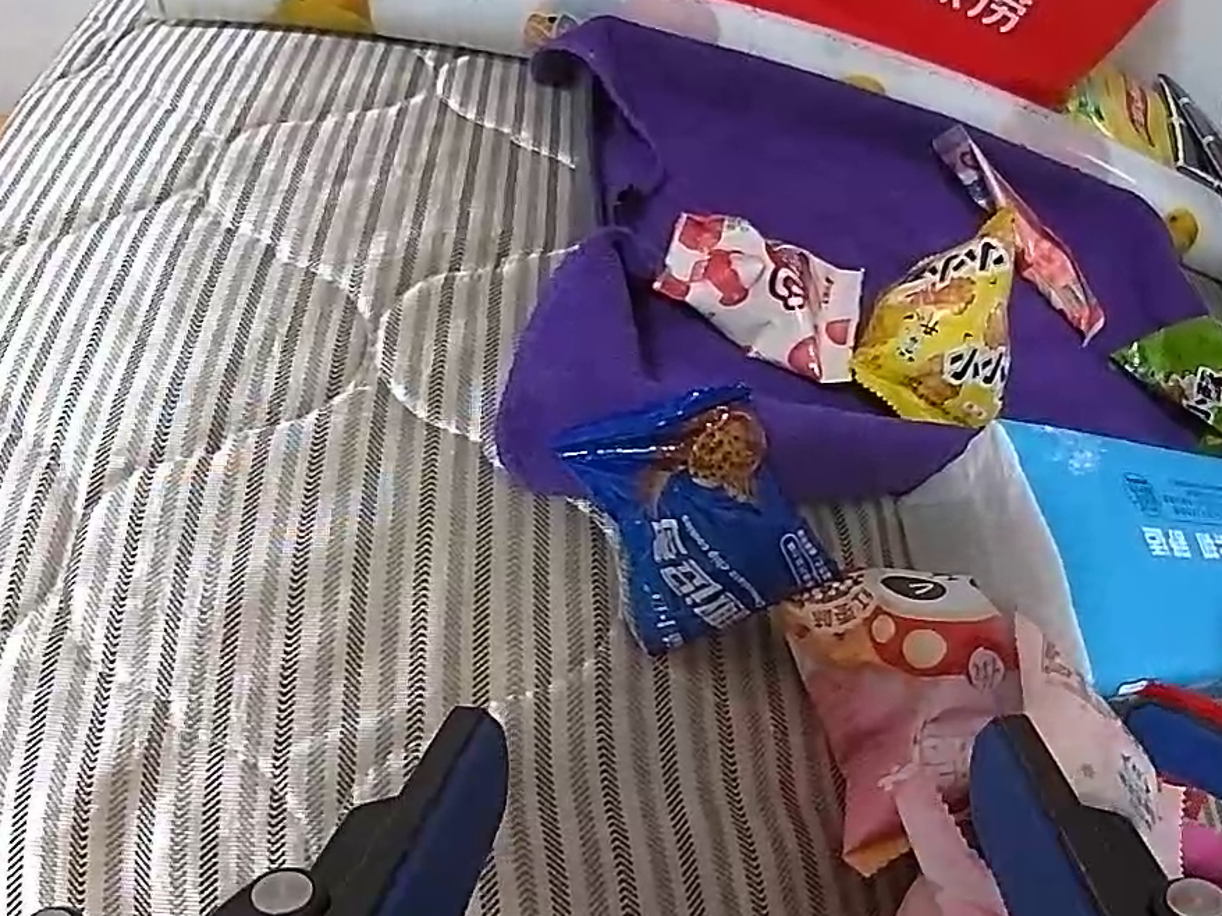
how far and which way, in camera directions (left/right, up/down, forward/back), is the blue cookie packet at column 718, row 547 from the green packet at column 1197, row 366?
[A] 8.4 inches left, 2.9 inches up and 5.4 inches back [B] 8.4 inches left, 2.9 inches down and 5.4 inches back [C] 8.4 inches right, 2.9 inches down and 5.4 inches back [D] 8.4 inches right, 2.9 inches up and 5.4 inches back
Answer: B
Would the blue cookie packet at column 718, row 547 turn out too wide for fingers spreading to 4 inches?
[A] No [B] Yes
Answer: A
